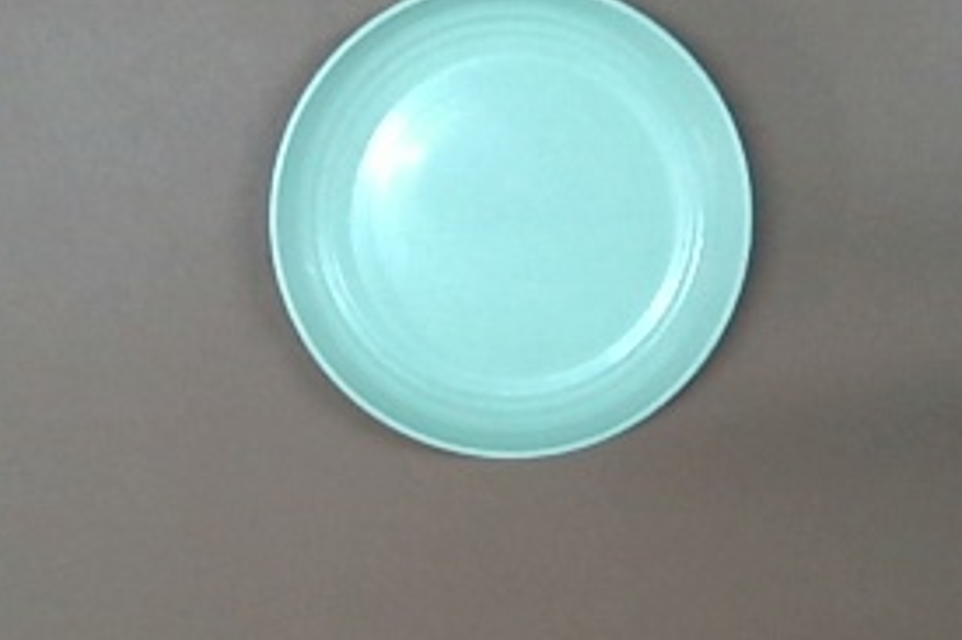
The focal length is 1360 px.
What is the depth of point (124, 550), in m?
0.616
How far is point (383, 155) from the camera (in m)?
0.579
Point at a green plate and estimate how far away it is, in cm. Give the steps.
Location: (512, 176)
Endpoints: (271, 216), (750, 216)
Apparent size = 750 - 271 = 479 px
True size ≈ 19.9 cm
Distance = focal length * true size / apparent size = 1360 * 19.9 / 479 = 56.5 cm
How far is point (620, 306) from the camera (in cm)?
58.4
